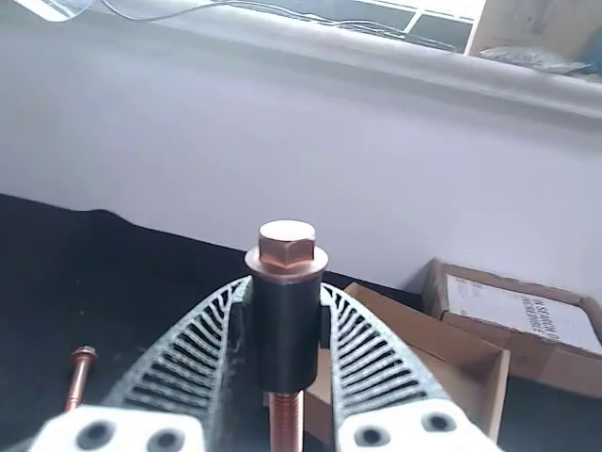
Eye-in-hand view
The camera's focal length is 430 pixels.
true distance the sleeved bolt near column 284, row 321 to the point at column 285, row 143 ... 37.5 centimeters.
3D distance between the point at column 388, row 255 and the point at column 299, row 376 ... 38.6 centimeters.
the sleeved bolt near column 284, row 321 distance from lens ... 11.7 centimeters.
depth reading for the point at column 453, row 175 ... 45.1 centimeters.
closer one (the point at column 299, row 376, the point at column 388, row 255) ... The point at column 299, row 376.
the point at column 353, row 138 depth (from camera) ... 45.9 centimeters.
